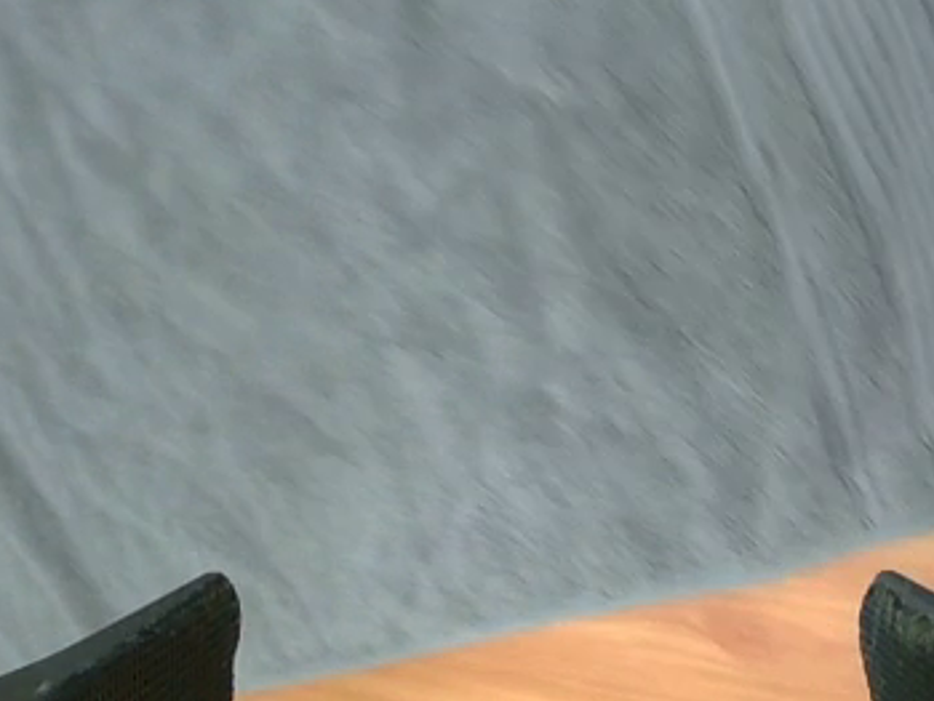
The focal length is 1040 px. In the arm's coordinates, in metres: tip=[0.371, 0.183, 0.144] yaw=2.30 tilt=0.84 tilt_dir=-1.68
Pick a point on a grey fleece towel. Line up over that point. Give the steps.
Grey fleece towel: at (454, 233)
Spot straight below the gripper: (856, 439)
Error right in the picture ≈ -0.119 m
Error up in the picture ≈ 0.043 m
Picture right, in the arm's axes = (cos(yaw), sin(yaw)) = (cos(2.30), sin(2.30)) = (-0.666, 0.746)
Picture up, in the arm's axes = (-sin(yaw), cos(yaw)) = (-0.746, -0.666)
Move = error right × picture right + error up × picture up = -0.119 × (-0.666, 0.746) + 0.043 × (-0.746, -0.666) = (0.047, -0.117) m
Target = tip + move = (0.371, 0.183) + (0.047, -0.117) = (0.418, 0.066) m
Distance to move = √(0.047² + (-0.117)²) = 0.126 m
Lined up already (within 0.02 m)? 0.126 ≥ 0.02, so no
